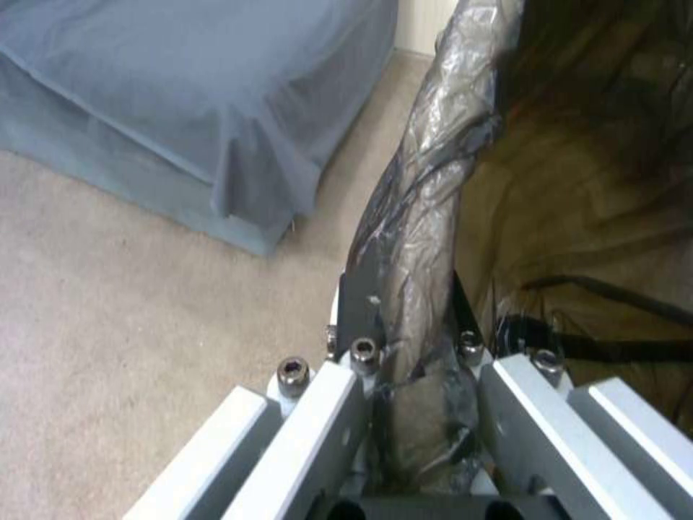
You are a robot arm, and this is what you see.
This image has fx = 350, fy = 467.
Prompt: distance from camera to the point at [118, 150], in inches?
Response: approximately 22.4in

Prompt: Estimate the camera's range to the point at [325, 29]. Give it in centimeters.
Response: approximately 59.7cm

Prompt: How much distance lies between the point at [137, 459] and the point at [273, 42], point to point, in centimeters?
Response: approximately 49.9cm

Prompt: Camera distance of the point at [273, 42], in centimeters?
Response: approximately 53.2cm

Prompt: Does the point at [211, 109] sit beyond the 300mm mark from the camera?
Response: yes

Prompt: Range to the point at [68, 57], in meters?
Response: approximately 0.518m

